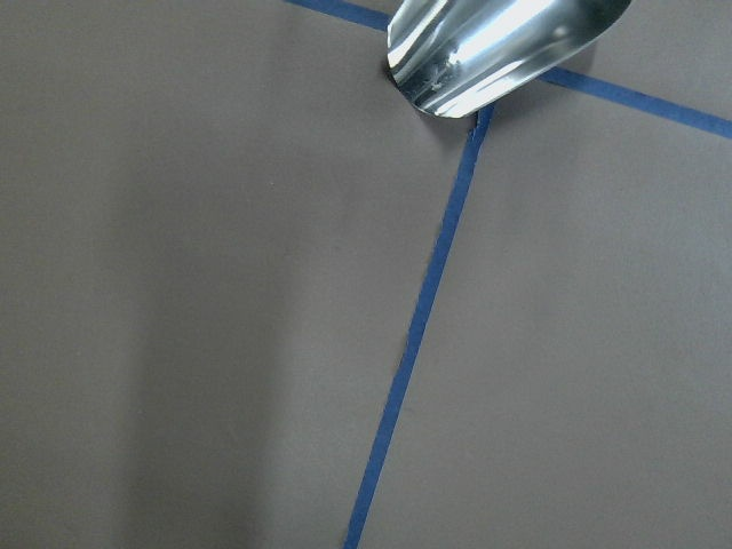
**From where this photo was taken, how far away is point (69, 280) (cm)?**
Roughly 32.9 centimetres

**Can you tell how far point (44, 439) is from the camera (cm)?**
Roughly 33.9 centimetres

**Calculate the distance from point (69, 280) to point (255, 470). (Unit: cm)**
Roughly 16.8 centimetres

**In this picture, how far from the camera is point (255, 470) (cm)?**
Roughly 34.3 centimetres

**Give the depth of point (620, 267) relative to the camera. (Unit: cm)**
Roughly 33.3 centimetres

**Calculate the distance from point (236, 20) to point (620, 267). (Unit: cm)**
Roughly 28.0 centimetres

